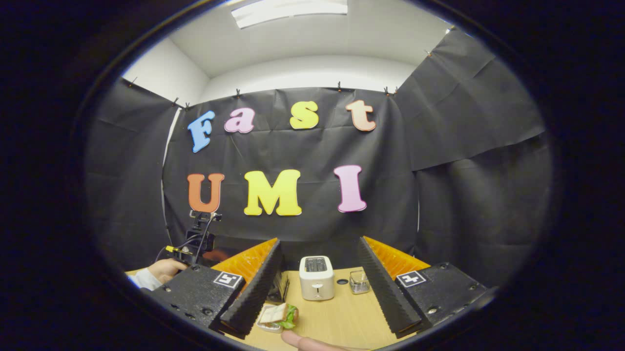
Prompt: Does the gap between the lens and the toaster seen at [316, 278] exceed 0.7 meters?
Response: nope

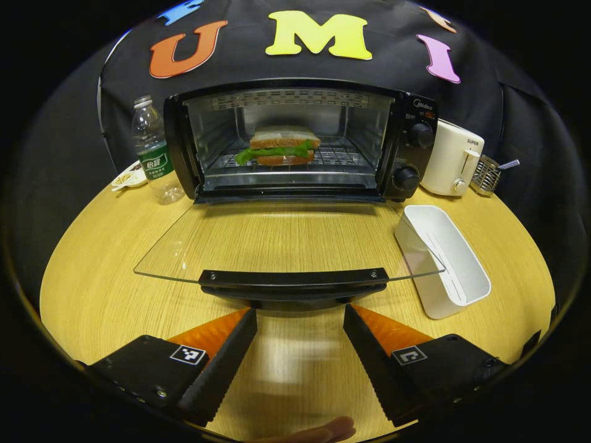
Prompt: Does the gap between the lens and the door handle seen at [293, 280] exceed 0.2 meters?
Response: nope

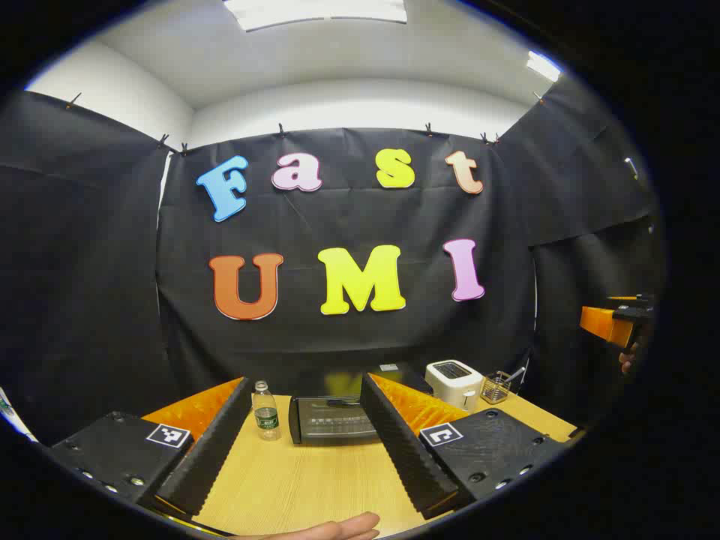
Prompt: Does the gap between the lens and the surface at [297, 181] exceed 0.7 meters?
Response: yep

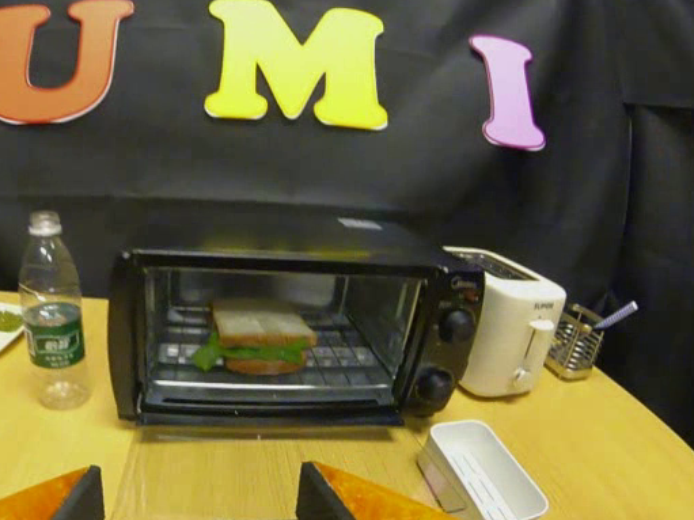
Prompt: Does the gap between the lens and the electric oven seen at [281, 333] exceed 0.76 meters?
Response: nope

